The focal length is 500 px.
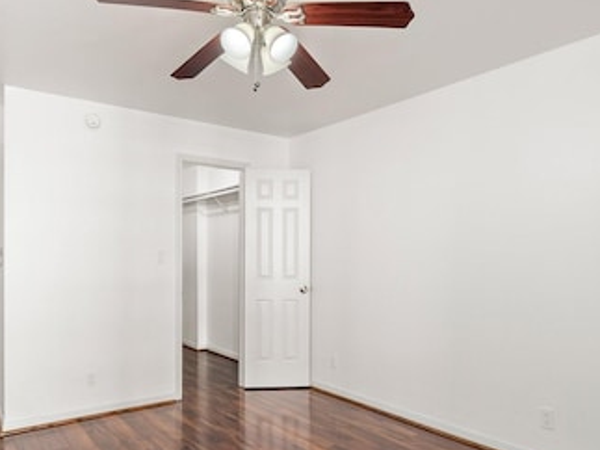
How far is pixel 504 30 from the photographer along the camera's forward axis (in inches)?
110

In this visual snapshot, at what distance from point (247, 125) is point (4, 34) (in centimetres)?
231

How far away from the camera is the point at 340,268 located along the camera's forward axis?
460 cm

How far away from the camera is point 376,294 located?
4227mm

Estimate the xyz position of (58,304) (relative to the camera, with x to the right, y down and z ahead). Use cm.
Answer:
(-186, 61, 379)

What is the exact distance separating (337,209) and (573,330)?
7.47ft

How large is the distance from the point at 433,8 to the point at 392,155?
169 cm

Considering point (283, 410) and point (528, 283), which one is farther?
point (283, 410)

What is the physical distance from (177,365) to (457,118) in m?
3.08

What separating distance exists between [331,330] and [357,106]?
6.65 ft

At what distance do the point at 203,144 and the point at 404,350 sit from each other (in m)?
2.56

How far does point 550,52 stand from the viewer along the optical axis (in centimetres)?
310

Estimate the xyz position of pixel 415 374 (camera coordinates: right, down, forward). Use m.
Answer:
(0.89, 1.16, 3.83)

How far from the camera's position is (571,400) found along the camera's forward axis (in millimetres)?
2917

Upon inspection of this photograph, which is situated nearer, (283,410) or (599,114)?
(599,114)

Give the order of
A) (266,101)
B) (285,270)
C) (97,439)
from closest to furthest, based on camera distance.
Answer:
1. (97,439)
2. (266,101)
3. (285,270)

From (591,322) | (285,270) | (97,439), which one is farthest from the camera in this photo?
(285,270)

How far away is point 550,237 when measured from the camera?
3.06 meters

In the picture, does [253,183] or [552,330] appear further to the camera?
[253,183]

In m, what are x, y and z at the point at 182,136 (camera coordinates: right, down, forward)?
(-1.06, -0.79, 4.52)

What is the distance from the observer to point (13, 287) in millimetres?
3604

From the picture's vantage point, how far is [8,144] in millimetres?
3637

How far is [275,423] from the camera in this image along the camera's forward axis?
3737mm
